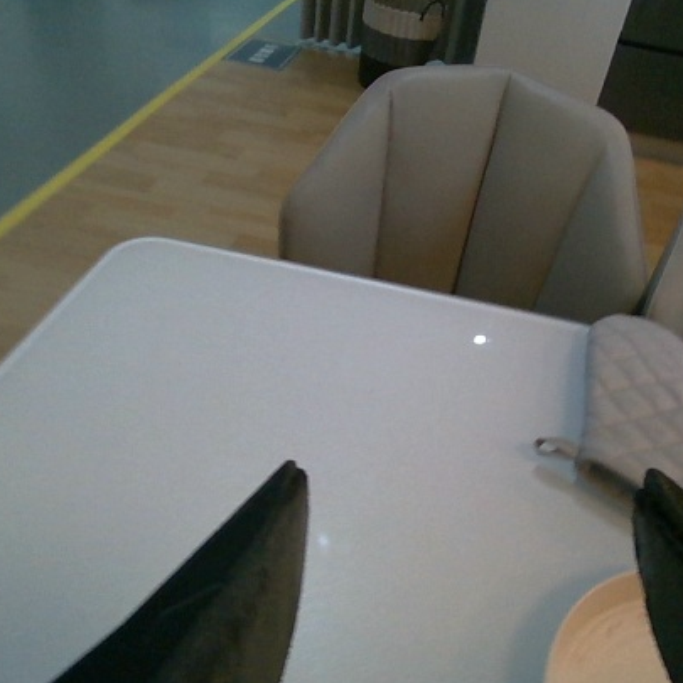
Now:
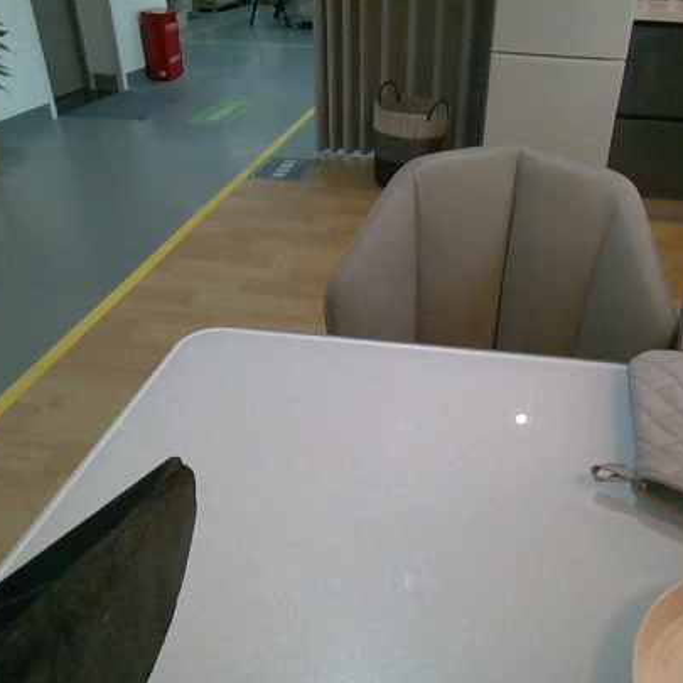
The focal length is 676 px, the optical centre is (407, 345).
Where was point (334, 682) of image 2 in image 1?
hidden
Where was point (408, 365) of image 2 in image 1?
[360, 301]
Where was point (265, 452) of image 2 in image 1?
[193, 387]
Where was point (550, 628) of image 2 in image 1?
[469, 611]
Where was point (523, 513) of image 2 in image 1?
[458, 481]
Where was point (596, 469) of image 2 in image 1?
[539, 442]
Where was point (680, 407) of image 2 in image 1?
[637, 381]
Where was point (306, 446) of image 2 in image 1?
[238, 383]
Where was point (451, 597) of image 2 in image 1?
[370, 568]
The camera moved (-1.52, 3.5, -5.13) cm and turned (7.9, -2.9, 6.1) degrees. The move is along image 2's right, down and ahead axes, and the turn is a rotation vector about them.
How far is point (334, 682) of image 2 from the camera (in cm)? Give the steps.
In image 1: hidden, so can't triangulate
Depth by eye: about 44.5 cm
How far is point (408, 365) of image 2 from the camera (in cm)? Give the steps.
In image 1: (360, 301)
Lens distortion: small
With the camera's turn undone = (360, 301) rotated by (-7.9, 2.9, -6.1) degrees = (395, 398)
Shift in y = 398 - 365 = 33 px
Pixels from centre = 398 - 345 = 53 px
Depth = (focal length * move down - pixels from centre * move ahead) / shift = (676 * 3.5 - 53 * (-5.13)) / 33 = (2366 - (-271.89)) / 33 = 2637.89 / 33 = 79.9 cm
